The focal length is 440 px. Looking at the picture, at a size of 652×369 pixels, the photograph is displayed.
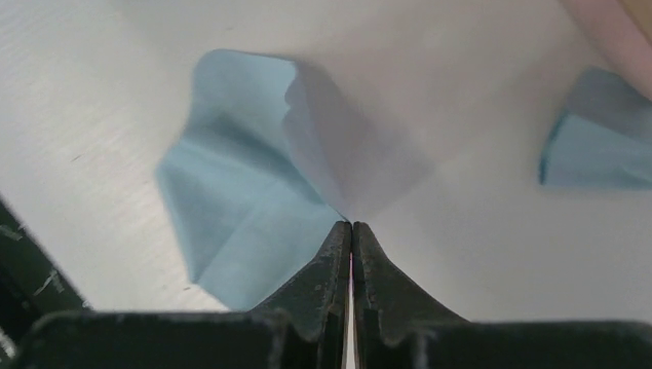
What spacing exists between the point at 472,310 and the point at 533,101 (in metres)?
0.11

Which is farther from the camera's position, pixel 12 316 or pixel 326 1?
pixel 12 316

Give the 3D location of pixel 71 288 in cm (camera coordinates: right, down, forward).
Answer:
(-13.2, 5.4, 23.9)

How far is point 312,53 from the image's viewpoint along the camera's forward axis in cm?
20.9

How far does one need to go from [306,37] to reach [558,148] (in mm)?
131

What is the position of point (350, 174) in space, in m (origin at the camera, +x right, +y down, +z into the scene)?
(0.012, -0.005, 0.215)

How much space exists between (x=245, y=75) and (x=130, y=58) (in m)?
0.05

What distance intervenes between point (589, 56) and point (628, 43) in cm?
5.2

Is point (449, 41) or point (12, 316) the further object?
point (12, 316)

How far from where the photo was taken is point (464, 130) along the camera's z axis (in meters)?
0.21

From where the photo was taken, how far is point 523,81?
0.686 feet

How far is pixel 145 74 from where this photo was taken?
0.21 m

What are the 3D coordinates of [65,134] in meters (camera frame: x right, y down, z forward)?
(-0.123, -0.024, 0.215)

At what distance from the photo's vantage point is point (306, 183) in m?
0.21

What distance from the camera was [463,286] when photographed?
0.22m

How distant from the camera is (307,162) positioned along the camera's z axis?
8.33 inches

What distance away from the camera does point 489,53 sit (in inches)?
8.19

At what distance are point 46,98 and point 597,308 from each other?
0.29 meters

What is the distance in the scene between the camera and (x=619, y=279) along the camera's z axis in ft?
0.71

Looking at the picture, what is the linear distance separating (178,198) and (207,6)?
0.09m
